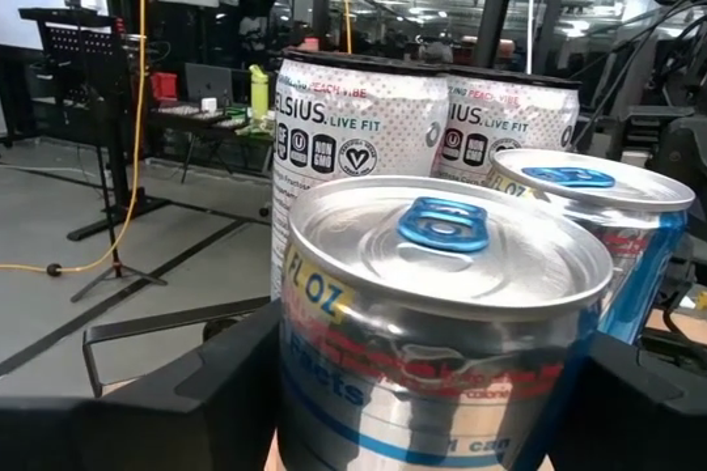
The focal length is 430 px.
how far ahead along the gripper direction is the white can at 362,105
Answer in cm.
Answer:
Approx. 2.5cm.
Across and up/down, how far is the white can at 362,105 from where the TCP is pointing? Answer in cm.
Answer:
Left: 0.9cm and up: 5.0cm.
